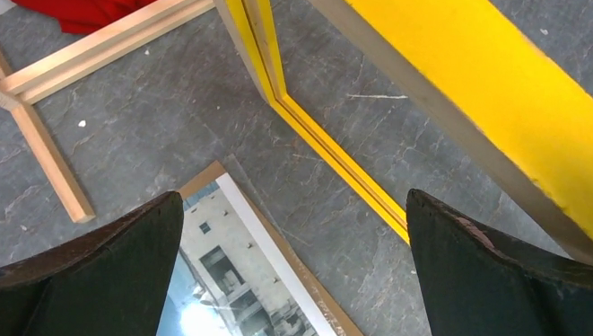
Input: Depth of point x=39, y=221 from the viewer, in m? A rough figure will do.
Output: ~0.37 metres
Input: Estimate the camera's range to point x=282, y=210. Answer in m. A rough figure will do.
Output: ~0.40 metres
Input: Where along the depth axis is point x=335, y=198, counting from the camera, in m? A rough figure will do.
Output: ~0.40 metres
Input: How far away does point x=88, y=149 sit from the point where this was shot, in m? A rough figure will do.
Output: ~0.38 metres
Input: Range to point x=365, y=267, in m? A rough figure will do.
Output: ~0.40 metres
